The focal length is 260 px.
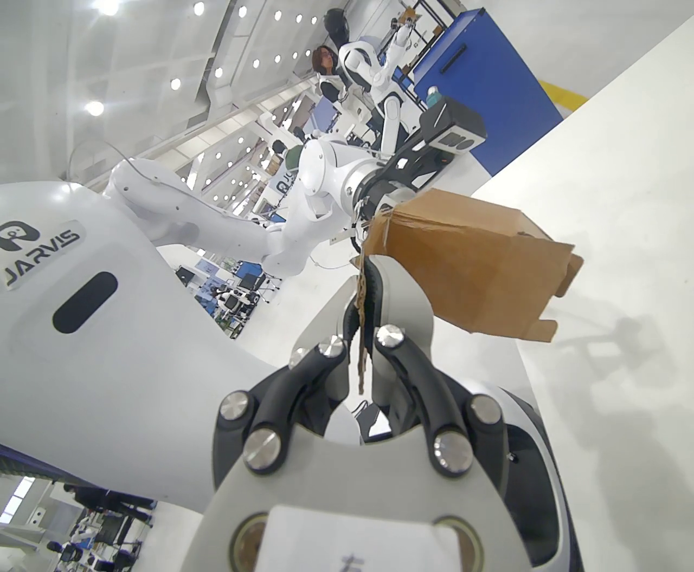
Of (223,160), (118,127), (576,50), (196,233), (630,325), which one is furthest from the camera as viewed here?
(223,160)

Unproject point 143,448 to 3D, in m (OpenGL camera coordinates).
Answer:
(-0.223, -0.181, -0.247)

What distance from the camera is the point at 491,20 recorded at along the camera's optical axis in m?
1.039

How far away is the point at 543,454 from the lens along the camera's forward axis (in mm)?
537

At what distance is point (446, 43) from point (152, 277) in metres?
1.605

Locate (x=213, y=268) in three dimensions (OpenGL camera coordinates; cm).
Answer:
(-275.2, 11.9, -491.4)

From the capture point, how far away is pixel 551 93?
174.5cm

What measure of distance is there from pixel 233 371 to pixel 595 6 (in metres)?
3.434

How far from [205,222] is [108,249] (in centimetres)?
21.2

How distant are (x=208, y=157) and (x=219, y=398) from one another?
21.966 feet

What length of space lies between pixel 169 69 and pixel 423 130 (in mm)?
5952

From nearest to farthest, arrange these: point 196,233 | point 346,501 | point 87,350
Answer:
point 346,501 → point 87,350 → point 196,233

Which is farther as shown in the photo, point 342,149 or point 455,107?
point 342,149

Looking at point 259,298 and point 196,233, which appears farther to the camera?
point 259,298

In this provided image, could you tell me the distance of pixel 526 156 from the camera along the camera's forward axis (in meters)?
0.569

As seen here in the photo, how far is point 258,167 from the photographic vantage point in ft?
19.640

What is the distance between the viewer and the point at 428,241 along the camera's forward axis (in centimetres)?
15.7

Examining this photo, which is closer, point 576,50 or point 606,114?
point 606,114

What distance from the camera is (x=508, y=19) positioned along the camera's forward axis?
3191 mm

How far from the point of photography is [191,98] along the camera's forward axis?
481.6 centimetres

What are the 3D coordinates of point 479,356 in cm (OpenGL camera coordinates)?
(57.0, -38.0, -120.9)

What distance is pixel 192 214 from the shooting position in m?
0.428

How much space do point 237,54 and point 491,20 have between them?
577.0 cm
